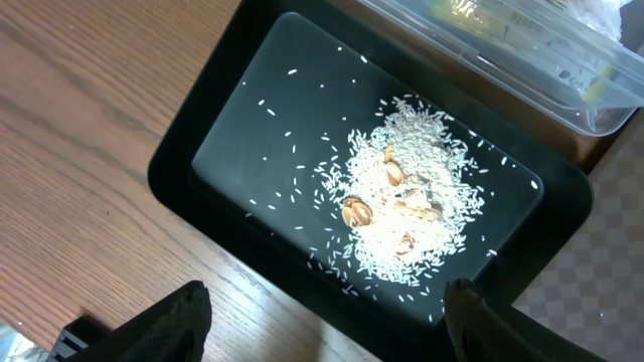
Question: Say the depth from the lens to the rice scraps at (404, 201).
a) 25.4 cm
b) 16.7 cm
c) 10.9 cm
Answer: a

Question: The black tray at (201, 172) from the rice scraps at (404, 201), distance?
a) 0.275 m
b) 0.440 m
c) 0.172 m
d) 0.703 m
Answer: c

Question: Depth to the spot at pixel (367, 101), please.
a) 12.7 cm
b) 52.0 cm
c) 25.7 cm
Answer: c

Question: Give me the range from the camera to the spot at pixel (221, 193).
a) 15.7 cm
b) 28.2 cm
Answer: b

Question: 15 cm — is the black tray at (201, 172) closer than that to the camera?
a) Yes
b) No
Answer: b

